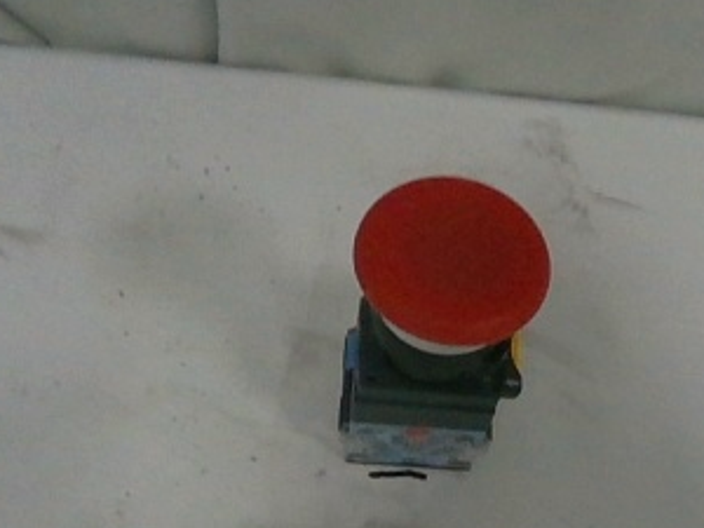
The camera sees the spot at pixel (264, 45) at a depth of 29 centimetres.
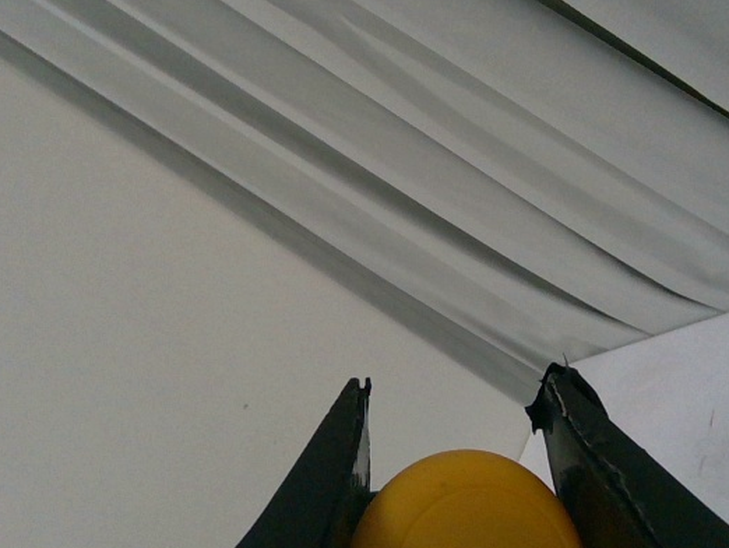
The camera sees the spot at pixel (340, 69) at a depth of 55 centimetres.
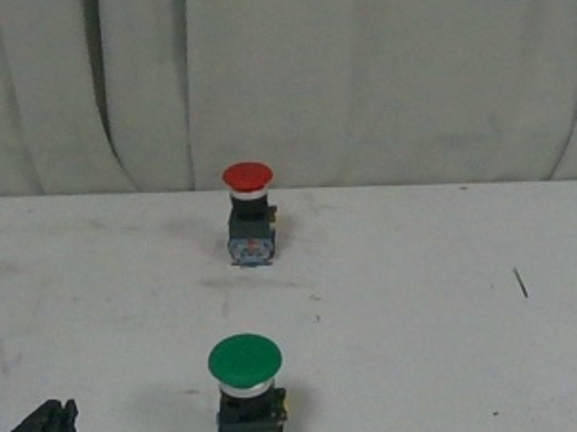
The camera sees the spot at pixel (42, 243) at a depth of 64 centimetres.
